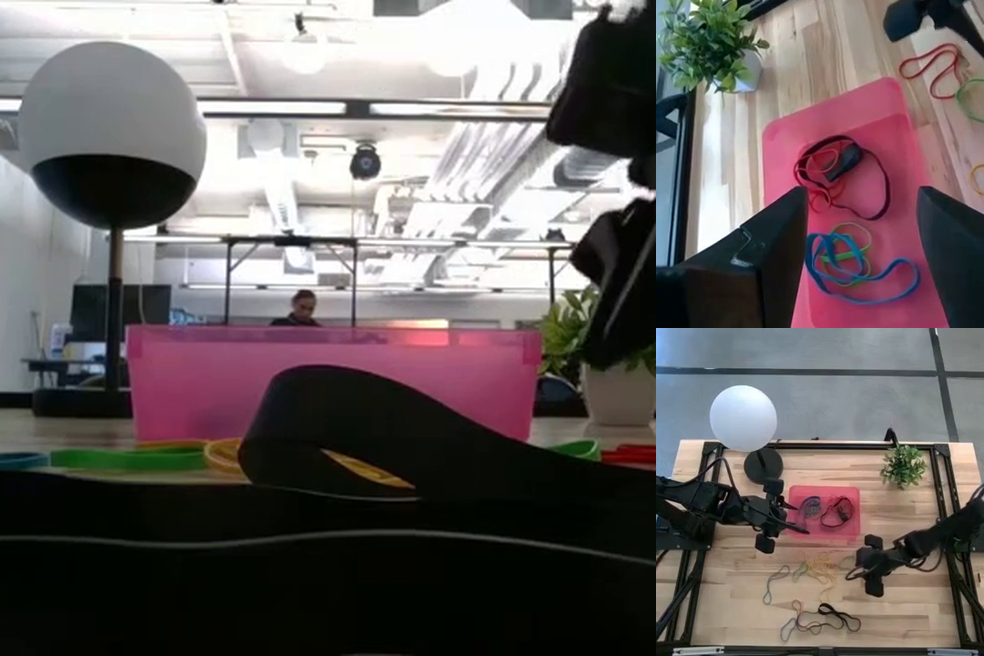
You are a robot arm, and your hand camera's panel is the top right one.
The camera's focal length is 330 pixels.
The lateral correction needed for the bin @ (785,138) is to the left.
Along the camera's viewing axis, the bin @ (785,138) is 45 cm out.
